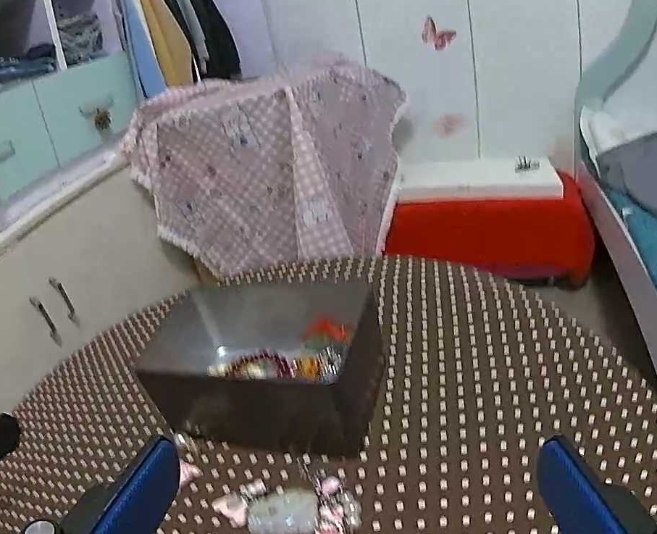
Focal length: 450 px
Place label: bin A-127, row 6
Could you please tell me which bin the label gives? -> The label gives bin A-127.
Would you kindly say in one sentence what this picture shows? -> A gripper is positioned over a spotted brown tablecloth with an open metal box of jewelry on it, in a room with cabinets, clothes and a pink checked cloth.
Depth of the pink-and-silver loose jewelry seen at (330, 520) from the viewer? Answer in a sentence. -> The distance between the lens and the pink-and-silver loose jewelry seen at (330, 520) is 21cm.
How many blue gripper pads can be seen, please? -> Two blue pads.
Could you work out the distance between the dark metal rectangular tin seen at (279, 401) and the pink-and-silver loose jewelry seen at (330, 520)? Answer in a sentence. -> Going straight from the dark metal rectangular tin seen at (279, 401) to the pink-and-silver loose jewelry seen at (330, 520) covers 7cm.
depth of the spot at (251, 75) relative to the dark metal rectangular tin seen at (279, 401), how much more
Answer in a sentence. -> From the viewpoint, the spot at (251, 75) is farther than the dark metal rectangular tin seen at (279, 401) by approximately 133cm.
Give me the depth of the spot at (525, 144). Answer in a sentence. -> The estimated depth of the spot at (525, 144) from the camera is 152cm.
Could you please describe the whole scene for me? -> A round table with a brown, light-spotted cloth holds an open dark metal box with colourful jewelry inside, and more small pink and silvery pieces lie in front of it. Behind the table are a pink checked cloth draped over something, a red-covered item with a white top, and cabinets with clothes on the left. Two blue-padded gripper fingers show at the lower edges of the photo.
